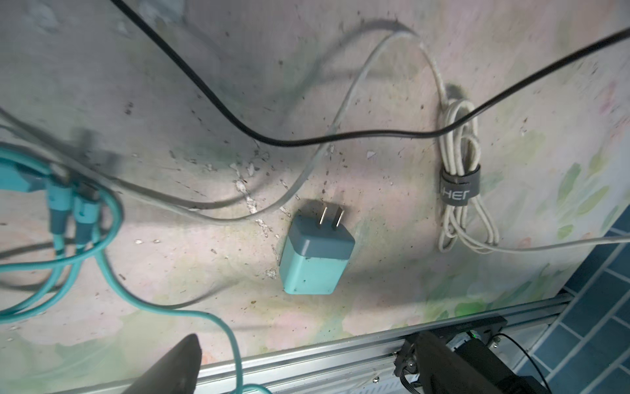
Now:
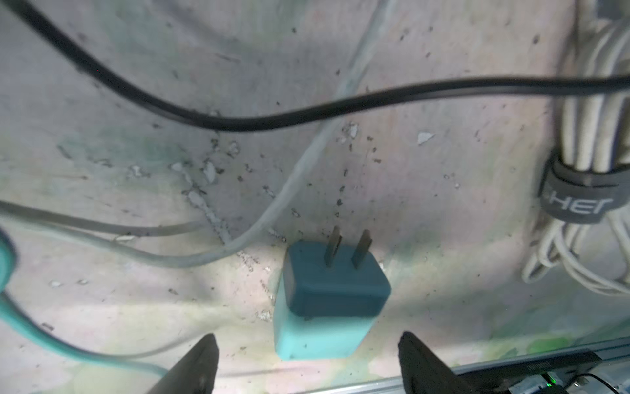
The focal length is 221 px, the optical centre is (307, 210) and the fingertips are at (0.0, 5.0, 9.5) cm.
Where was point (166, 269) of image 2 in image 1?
[212, 233]
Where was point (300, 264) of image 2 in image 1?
[301, 226]
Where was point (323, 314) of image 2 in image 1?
[316, 256]
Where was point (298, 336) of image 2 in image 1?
[300, 271]
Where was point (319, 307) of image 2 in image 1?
[313, 250]
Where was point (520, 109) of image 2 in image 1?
[420, 141]
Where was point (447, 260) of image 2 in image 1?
[390, 234]
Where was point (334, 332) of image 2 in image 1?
[322, 268]
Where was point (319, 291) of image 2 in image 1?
[313, 239]
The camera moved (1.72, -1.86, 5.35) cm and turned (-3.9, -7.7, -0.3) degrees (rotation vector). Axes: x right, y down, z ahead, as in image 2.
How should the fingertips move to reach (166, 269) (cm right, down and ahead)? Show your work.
Same point in image 1: (212, 233)
Lens distortion: small
Corrected for the turn = (212, 233) rotated by (3.9, 7.7, 0.3) degrees = (246, 217)
Disparity in x = 246 - 166 = 80 px
Pixels from centre = 246 - 307 = -61 px
Depth = (focal length · move right - pixels from centre · move ahead) / disparity = (221 · 1.72 - (-61) · 5.35) / 80 = (380.12 - (-326.35)) / 80 = 706.47 / 80 = 8.8 cm
Right of the camera ≈ -5.7 cm
Down from the camera ≈ 2.2 cm
From the fingertips = (right, down, depth) - fingertips = (-5.7, 2.2, 8.8) - (0.0, 5.0, 9.5) = (-5.7, -2.8, -0.7) cm
Between the fingers? no
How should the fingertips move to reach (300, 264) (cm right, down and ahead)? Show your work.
Same point in image 1: (301, 226)
Lens distortion: small
Corrected for the turn = (301, 226) rotated by (3.9, 7.7, 0.3) degrees = (331, 211)
Disparity in y = 211 - 264 = -53 px
Pixels from centre = 211 - 210 = 1 px
Depth = (focal length · move down - pixels from centre · move ahead) / disparity = (221 · (-1.86) - 1 · 5.35) / (-53) = (-411.06 - 5.35) / (-53) = -416.41 / (-53) = 7.9 cm
Right of the camera = (x - centre x) · depth / focal length = (300 - 307) · 7.9 / 221 = -0.3 cm
Down from the camera = (y - centre y) · depth / focal length = (264 - 210) · 7.9 / 221 = 1.9 cm
From the fingertips = (right, down, depth) - fingertips = (-0.3, 1.9, 7.9) - (0.0, 5.0, 9.5) = (-0.3, -3.1, -1.6) cm
Between the fingers? no
